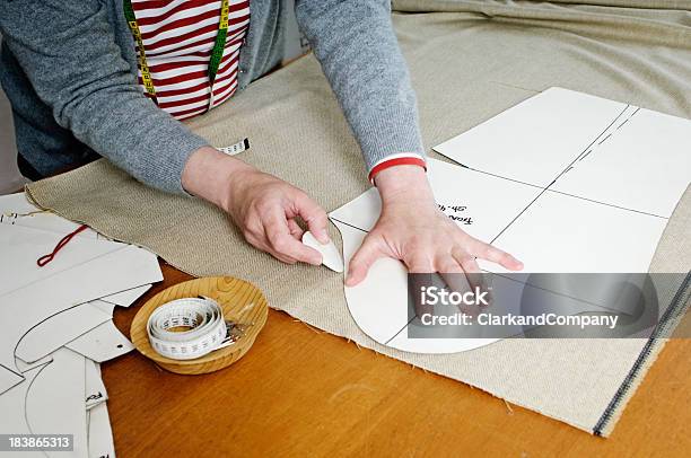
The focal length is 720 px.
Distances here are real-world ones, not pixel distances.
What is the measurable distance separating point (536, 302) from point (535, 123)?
19.1 inches

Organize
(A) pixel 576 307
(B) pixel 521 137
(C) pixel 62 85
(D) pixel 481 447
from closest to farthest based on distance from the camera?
1. (D) pixel 481 447
2. (A) pixel 576 307
3. (C) pixel 62 85
4. (B) pixel 521 137

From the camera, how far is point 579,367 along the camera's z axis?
2.41 ft

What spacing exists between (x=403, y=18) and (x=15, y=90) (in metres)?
0.84

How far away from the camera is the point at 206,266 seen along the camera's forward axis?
921 mm

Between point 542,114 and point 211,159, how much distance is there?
60 centimetres

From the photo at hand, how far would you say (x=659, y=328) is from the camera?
781 millimetres

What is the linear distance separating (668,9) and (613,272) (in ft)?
2.96

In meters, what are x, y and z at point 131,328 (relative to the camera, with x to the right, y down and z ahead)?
(-0.23, 0.11, 0.77)

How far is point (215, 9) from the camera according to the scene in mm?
1128

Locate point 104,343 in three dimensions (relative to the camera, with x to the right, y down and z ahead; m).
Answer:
(-0.27, 0.13, 0.80)

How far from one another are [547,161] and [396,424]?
555mm

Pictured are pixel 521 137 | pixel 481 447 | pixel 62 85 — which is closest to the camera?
pixel 481 447

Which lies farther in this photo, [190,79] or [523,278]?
[190,79]

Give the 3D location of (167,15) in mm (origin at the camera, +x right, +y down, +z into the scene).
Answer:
(-271, -327, 1094)

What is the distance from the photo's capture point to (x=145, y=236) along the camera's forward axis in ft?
3.21

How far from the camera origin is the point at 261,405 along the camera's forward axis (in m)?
0.72

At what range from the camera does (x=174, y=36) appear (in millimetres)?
1115

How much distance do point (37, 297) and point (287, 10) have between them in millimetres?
820

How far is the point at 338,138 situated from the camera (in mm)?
1189

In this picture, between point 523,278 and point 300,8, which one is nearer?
point 523,278

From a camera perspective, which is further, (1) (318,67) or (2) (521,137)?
(1) (318,67)

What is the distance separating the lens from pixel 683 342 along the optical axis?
2.52 feet
